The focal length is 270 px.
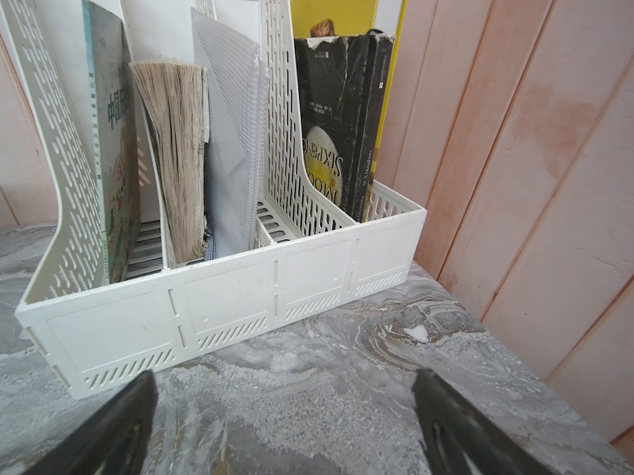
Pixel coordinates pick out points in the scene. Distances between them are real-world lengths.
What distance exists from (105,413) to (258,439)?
0.459 feet

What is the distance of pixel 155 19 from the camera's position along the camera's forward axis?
27.4cm

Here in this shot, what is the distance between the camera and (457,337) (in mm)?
269

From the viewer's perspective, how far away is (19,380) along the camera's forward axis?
0.187 m

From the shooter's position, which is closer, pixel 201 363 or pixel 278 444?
pixel 278 444

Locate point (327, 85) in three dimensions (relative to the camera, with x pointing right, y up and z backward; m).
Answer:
(0.009, 0.139, -0.260)

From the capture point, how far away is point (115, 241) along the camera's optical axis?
8.31 inches

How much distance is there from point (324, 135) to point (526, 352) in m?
0.275

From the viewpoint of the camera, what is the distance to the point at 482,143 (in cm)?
29.1

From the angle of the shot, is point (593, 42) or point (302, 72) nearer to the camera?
point (593, 42)

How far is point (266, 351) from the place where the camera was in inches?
9.12

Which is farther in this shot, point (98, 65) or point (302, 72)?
point (302, 72)

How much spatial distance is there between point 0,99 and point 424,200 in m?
0.580

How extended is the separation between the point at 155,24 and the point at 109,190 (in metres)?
0.214

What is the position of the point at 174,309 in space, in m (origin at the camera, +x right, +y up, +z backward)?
(-0.105, -0.049, -0.184)

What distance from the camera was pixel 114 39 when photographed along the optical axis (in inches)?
6.68

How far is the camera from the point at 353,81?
0.227 m

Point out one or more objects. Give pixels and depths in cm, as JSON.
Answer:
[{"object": "white perforated file organizer", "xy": [228, 296], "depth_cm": 20.2}]
